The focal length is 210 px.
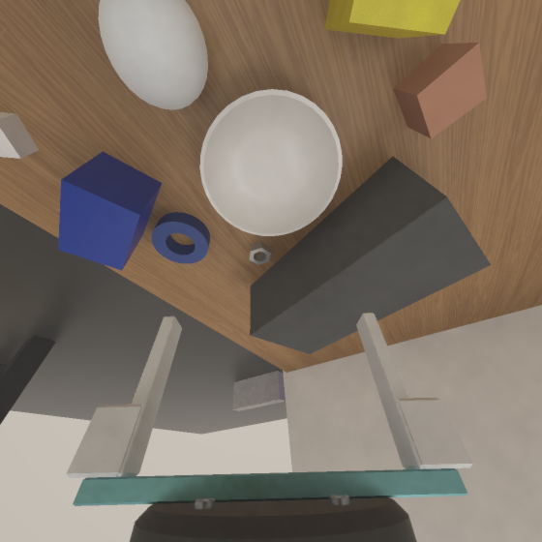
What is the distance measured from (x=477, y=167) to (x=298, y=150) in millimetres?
191

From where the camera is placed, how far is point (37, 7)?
132 mm

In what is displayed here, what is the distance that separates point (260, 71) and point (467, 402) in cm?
60.4

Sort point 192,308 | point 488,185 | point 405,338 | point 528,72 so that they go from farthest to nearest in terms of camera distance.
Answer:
point 405,338 > point 192,308 > point 488,185 > point 528,72

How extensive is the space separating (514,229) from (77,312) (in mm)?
1908

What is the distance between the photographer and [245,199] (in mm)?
224

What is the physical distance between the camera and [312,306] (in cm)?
23.5

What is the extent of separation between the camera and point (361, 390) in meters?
0.504

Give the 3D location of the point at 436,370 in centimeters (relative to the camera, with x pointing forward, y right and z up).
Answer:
(45.6, 35.3, -21.2)

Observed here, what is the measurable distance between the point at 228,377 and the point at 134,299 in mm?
1532

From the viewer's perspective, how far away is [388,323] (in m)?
0.449

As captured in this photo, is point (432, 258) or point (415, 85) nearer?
point (415, 85)

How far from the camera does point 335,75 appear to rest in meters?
0.163

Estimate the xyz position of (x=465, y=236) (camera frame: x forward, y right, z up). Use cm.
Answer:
(17.6, 16.0, 2.8)

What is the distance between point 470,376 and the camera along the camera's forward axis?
424 millimetres

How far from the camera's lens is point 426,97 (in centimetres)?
14.7

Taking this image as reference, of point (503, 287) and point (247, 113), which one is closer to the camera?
point (247, 113)
